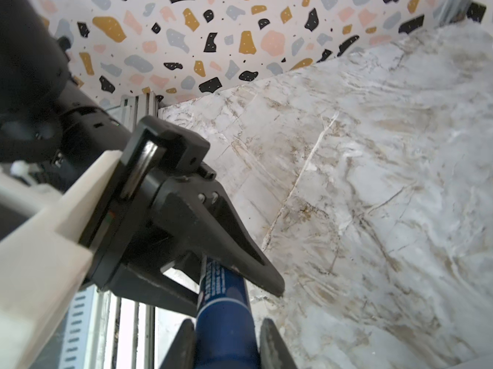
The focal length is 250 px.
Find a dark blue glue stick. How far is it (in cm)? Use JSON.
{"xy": [226, 363], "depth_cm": 7.2}
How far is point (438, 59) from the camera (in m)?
0.494
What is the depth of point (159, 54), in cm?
56.8
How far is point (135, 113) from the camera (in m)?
0.601
